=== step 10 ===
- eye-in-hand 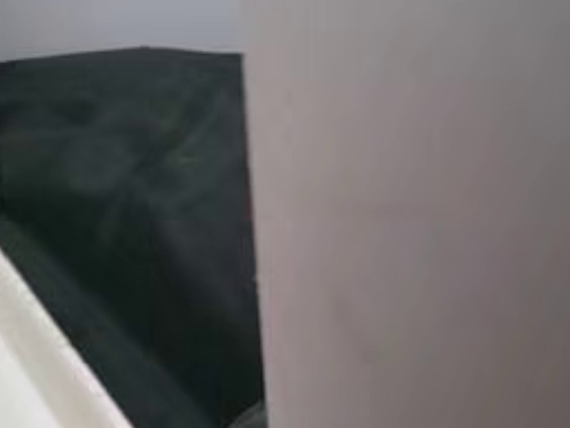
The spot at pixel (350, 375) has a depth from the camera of 52 mm.
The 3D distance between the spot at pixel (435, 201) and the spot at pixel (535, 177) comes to 6 mm.
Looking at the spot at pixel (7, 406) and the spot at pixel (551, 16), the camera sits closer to the spot at pixel (551, 16).
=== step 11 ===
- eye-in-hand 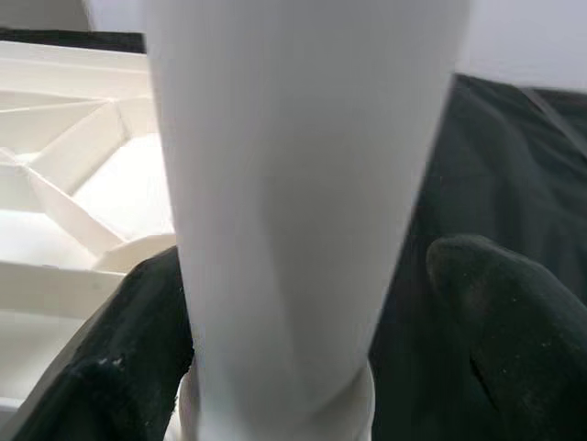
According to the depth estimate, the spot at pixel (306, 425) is 70 mm from the camera.
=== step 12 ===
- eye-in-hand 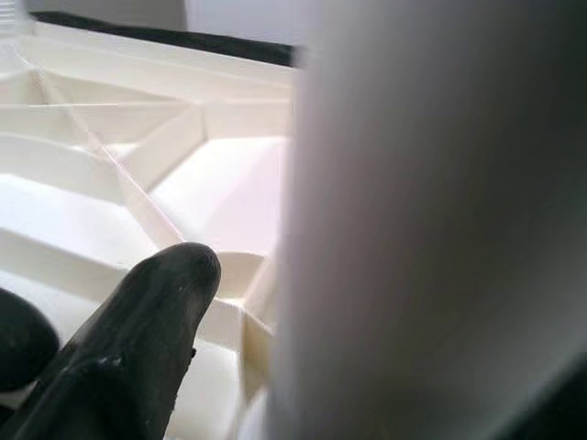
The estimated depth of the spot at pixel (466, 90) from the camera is 94 mm.
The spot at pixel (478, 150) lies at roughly 94 mm from the camera.
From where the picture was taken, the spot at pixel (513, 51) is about 89 mm away.
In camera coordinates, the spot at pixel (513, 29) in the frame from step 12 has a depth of 89 mm.
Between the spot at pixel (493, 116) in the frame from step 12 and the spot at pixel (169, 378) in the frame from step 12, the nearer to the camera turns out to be the spot at pixel (169, 378) in the frame from step 12.
